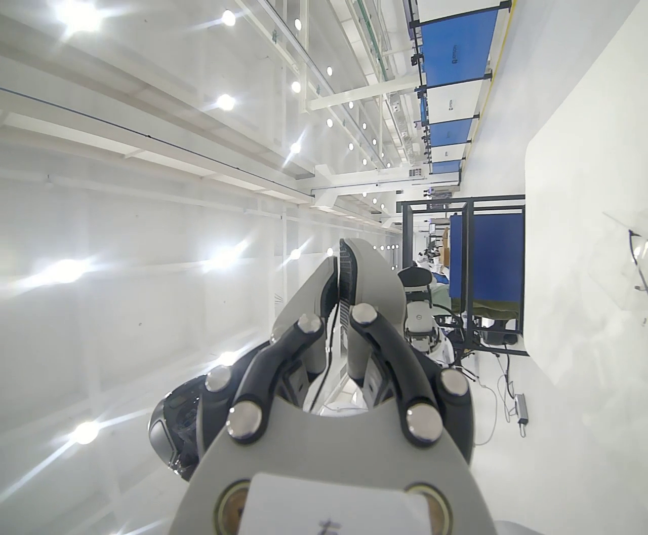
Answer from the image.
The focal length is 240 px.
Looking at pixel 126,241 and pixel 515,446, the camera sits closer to pixel 515,446.
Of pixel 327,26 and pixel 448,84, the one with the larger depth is pixel 327,26.
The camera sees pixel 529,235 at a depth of 2.2 feet.
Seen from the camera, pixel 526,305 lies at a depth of 2.2 feet.
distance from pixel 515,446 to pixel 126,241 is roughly 15.2 feet
